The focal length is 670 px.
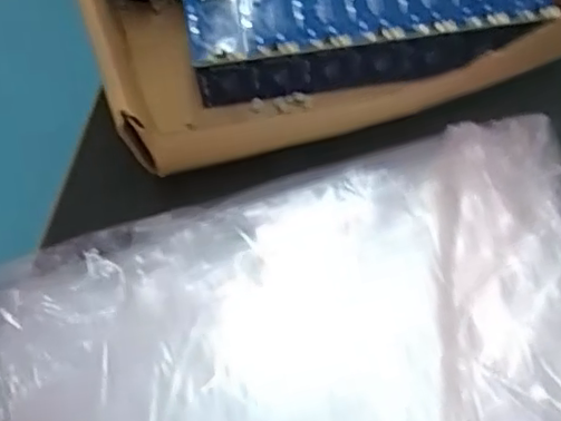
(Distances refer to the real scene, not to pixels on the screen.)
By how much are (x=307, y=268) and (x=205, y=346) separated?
5.1cm

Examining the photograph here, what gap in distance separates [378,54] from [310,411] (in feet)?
0.477

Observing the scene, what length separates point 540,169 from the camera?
0.890 feet

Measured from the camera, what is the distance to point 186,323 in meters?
0.265

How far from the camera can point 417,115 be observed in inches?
11.15

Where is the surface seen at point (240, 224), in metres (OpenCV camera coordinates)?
(-0.016, 0.006, 0.275)

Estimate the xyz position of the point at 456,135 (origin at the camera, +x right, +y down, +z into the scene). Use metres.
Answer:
(0.069, -0.029, 0.268)

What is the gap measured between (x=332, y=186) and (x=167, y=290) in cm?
7.9

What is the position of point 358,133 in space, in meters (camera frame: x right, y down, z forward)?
(0.032, -0.032, 0.279)

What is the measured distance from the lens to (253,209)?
0.277 m

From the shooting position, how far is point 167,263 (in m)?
0.272

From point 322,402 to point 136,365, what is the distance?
0.074m

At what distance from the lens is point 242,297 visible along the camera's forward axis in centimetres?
26.9

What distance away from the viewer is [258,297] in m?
0.268

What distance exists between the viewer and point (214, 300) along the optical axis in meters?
0.268

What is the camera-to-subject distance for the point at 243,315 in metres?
0.266

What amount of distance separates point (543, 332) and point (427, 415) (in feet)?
0.173

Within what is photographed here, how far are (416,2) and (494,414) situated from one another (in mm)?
164
